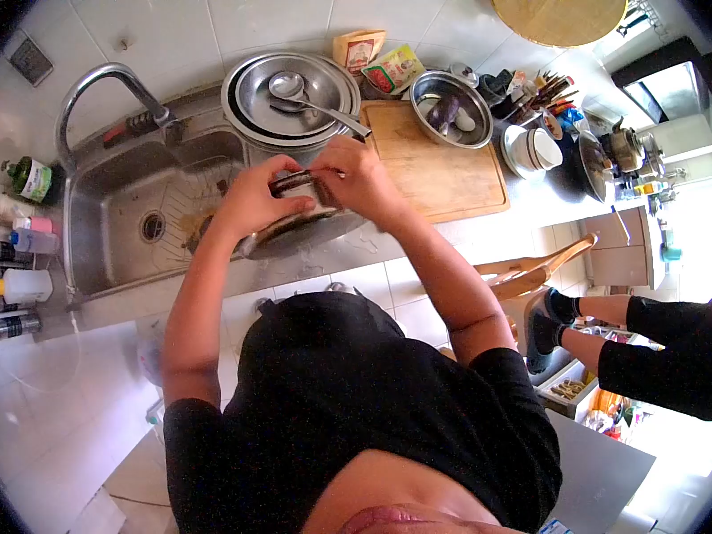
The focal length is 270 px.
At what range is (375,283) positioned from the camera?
1445 mm

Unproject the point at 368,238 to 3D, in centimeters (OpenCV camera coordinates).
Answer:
(2.9, -6.5, 62.1)

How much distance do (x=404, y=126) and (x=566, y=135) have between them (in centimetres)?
85.3

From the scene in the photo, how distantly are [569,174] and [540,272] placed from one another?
0.657 meters

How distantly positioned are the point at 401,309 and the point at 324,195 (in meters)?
1.213

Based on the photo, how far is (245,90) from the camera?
48.0 cm

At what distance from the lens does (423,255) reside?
322 mm

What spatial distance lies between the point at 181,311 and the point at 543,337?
1.113 m

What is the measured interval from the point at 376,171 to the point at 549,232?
2135mm

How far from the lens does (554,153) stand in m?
0.637

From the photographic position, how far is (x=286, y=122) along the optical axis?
55.9 cm

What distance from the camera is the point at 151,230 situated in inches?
25.96

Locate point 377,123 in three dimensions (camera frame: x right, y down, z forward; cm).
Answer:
(5.1, -34.3, 58.2)

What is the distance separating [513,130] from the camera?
0.681 metres

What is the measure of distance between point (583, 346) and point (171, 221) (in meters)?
1.359

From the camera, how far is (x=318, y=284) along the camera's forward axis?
1401mm

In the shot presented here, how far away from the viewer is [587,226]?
1.826 meters

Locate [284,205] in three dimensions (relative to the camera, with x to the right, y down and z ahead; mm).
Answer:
(-83, -72, 305)
